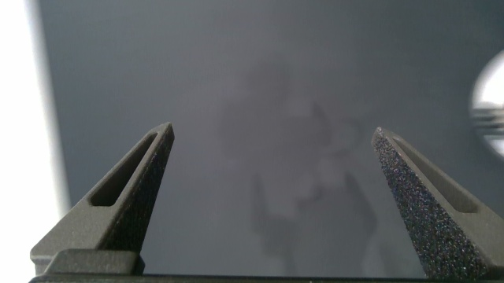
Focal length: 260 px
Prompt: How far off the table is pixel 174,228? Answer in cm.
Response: 0.0 centimetres.

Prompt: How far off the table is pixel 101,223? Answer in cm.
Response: 24.3 centimetres.

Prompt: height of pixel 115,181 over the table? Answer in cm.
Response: 22.9 centimetres.

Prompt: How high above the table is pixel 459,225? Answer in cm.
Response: 21.9 centimetres.

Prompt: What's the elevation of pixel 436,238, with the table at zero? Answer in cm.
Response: 20.9 centimetres.

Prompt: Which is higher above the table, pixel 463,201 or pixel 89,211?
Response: Pixel 89,211.

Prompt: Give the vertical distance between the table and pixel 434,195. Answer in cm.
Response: 21.0 centimetres.

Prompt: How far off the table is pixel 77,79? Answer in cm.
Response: 0.0 centimetres.

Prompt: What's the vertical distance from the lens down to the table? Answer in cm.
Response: 30.5 centimetres.

